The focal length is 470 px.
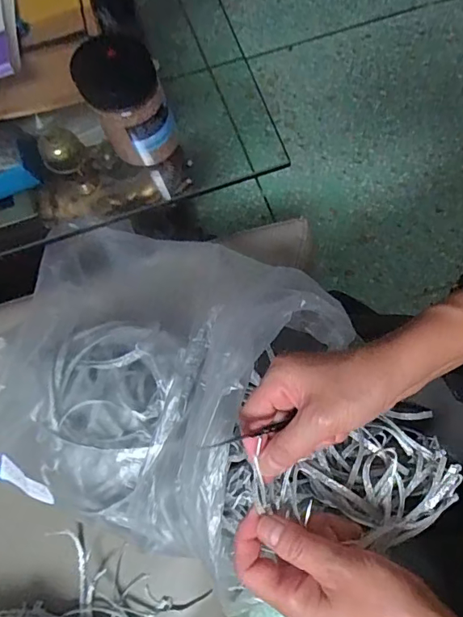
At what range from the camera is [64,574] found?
1.609 ft

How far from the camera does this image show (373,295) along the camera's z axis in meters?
0.95

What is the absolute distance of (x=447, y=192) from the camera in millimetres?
1017

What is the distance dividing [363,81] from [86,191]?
80.7cm

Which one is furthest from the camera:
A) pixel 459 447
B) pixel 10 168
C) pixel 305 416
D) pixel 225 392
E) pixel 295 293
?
pixel 10 168

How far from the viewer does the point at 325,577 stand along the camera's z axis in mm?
265

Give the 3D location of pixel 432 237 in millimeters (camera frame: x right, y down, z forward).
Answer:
(447, -154, 976)

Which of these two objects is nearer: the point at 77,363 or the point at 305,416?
the point at 305,416

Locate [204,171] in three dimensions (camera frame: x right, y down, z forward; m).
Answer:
(-0.041, -0.303, 1.109)

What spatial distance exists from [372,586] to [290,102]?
1144 mm

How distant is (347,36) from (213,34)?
35.2 cm

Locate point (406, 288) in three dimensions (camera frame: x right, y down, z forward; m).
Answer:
(0.374, -0.040, 0.942)

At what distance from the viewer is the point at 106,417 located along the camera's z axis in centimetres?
42.4

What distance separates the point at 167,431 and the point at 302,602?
169 mm

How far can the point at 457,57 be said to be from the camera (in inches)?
47.17

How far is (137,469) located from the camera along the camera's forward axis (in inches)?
15.57

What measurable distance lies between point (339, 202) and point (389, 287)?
0.750 ft

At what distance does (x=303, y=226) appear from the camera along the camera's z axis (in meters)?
0.60

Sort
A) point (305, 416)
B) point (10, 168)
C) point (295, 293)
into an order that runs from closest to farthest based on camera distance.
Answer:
point (305, 416)
point (295, 293)
point (10, 168)

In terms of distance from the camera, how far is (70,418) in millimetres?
435

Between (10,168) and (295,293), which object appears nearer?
(295,293)

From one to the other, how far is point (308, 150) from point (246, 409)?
938 mm

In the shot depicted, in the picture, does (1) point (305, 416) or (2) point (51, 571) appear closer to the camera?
(1) point (305, 416)
